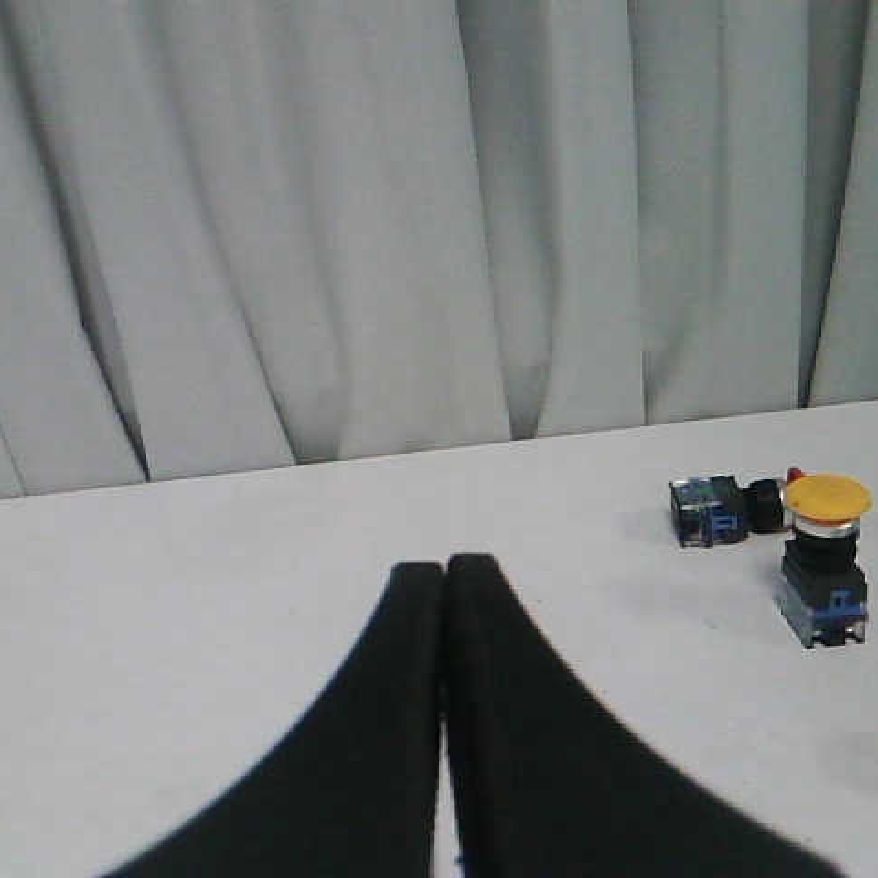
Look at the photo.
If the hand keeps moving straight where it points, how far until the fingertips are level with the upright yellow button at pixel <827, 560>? 258mm
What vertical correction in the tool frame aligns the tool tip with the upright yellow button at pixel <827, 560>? Down by 138mm
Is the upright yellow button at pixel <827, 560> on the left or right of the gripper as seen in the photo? Right
